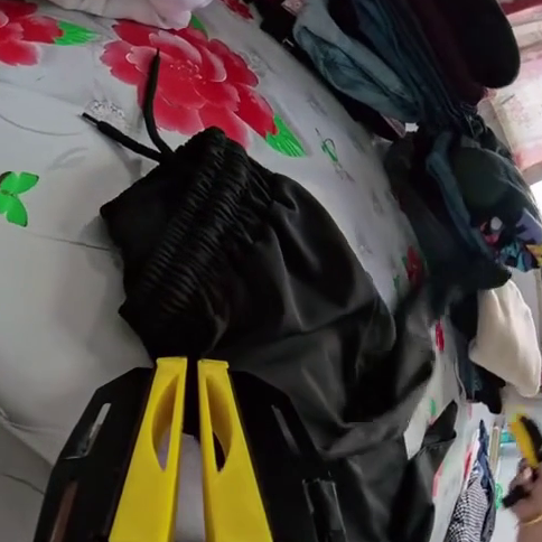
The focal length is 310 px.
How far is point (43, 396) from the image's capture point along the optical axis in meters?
0.127

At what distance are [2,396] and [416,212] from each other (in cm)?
72.3

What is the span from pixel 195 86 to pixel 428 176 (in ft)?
1.612

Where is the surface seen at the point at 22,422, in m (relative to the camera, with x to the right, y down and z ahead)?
(-0.133, 0.076, 0.119)

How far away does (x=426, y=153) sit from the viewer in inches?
23.76

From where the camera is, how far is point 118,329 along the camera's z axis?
0.163 m

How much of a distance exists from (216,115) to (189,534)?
0.352 meters

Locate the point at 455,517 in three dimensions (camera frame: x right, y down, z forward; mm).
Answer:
(623, 677, 691)

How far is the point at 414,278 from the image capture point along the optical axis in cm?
60.4

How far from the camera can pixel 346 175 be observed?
47.1cm

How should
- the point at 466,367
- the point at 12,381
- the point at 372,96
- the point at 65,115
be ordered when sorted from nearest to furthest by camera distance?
the point at 12,381, the point at 65,115, the point at 372,96, the point at 466,367

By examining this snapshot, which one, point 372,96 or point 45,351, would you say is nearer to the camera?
point 45,351

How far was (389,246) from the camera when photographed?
0.528 m

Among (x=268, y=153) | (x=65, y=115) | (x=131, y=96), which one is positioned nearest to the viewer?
(x=65, y=115)

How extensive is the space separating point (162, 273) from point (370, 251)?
0.363 meters

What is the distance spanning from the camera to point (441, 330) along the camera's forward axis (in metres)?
0.698

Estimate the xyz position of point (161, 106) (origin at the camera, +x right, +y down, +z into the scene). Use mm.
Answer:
(-83, -144, 247)

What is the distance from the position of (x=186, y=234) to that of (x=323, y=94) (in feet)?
1.544

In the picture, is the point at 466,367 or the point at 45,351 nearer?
the point at 45,351

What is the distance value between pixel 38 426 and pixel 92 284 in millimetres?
87

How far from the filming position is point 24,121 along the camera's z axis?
0.511 ft

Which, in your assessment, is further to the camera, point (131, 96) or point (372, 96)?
point (372, 96)

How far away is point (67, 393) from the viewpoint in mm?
135
